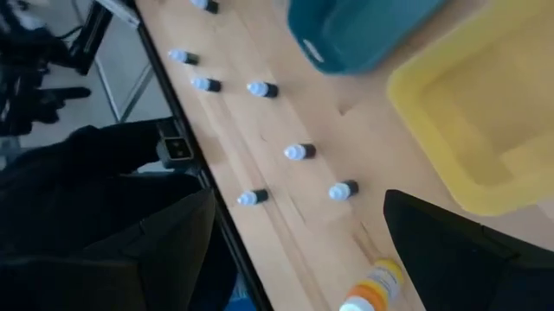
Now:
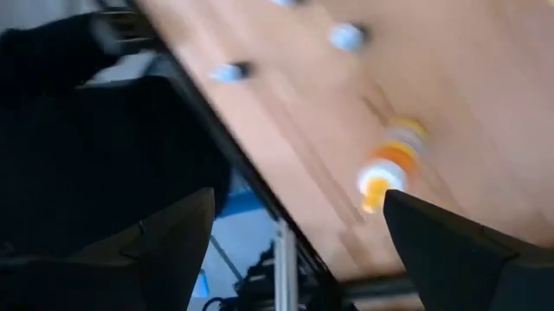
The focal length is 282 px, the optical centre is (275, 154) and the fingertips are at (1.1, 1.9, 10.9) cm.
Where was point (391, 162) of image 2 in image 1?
[365, 300]
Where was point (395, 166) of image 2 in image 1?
[368, 305]
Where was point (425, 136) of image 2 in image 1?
[399, 278]
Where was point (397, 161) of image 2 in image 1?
[371, 302]
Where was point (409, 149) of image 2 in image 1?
[383, 290]
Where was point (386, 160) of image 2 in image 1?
[361, 297]
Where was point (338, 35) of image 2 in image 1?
[332, 191]
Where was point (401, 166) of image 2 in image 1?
[373, 306]
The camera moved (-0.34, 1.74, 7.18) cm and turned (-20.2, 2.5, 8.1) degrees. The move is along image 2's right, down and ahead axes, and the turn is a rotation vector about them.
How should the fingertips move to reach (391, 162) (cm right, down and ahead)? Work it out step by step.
In image 1: (365, 300)
Lens distortion: small
Corrected for the turn = (365, 300) rotated by (20.2, -2.5, -8.1) degrees = (354, 177)
Disparity in x = 354 - 391 = -37 px
Pixels from centre = 354 - 275 = 79 px
Depth = (focal length · move right - pixels from centre · move ahead) / disparity = (282 · (-0.34) - 79 · 7.18) / (-37) = (-95.88 - 567.22) / (-37) = -663.1 / (-37) = 17.9 cm
Right of the camera = (x - centre x) · depth / focal length = (391 - 275) · 17.9 / 282 = 7.4 cm
Down from the camera = (y - centre y) · depth / focal length = (162 - 154) · 17.9 / 282 = 0.5 cm
From the fingertips = (right, down, depth) - fingertips = (7.4, 0.5, 17.9) - (1.1, 1.9, 10.9) = (6.3, -1.4, 7.0) cm
Between the fingers? no
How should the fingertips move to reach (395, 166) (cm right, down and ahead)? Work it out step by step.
In image 1: (368, 305)
Lens distortion: small
Corrected for the turn = (368, 305) rotated by (20.2, -2.5, -8.1) degrees = (357, 181)
Disparity in x = 357 - 395 = -38 px
Pixels from centre = 357 - 275 = 82 px
Depth = (focal length · move right - pixels from centre · move ahead) / disparity = (282 · (-0.34) - 82 · 7.18) / (-38) = (-95.88 - 588.76) / (-38) = -684.64 / (-38) = 18.0 cm
Right of the camera = (x - centre x) · depth / focal length = (395 - 275) · 18.0 / 282 = 7.7 cm
Down from the camera = (y - centre y) · depth / focal length = (166 - 154) · 18.0 / 282 = 0.8 cm
From the fingertips = (right, down, depth) - fingertips = (7.7, 0.8, 18.0) - (1.1, 1.9, 10.9) = (6.6, -1.1, 7.1) cm
Between the fingers? no
